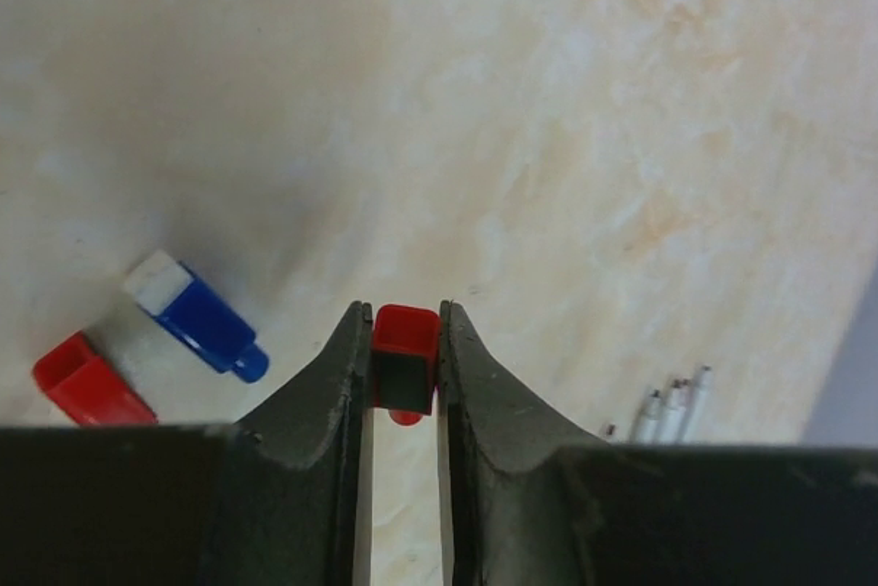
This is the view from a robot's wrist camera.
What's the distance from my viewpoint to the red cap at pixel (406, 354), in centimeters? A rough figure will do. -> Around 13 cm.
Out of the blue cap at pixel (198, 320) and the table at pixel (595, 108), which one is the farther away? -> The table.
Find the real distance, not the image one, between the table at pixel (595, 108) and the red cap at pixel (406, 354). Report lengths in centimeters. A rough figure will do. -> Around 15 cm.
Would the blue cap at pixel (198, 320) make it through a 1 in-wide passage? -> Yes.
